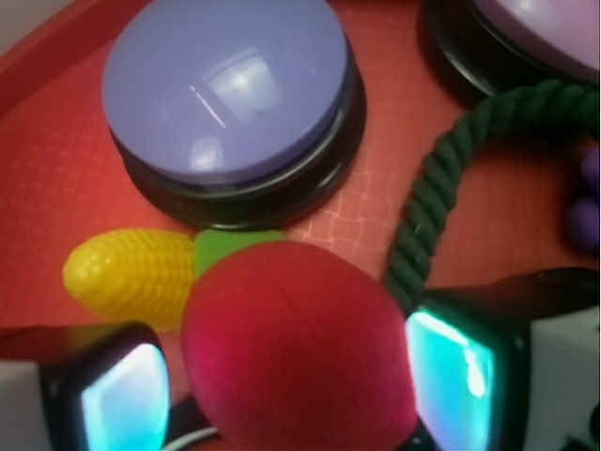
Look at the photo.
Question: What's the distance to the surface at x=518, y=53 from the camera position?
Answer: The surface at x=518, y=53 sits about 8.9cm away.

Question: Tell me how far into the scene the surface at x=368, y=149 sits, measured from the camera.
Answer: About 11.6cm.

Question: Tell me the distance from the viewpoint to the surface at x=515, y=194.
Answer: It's about 10.5cm away.

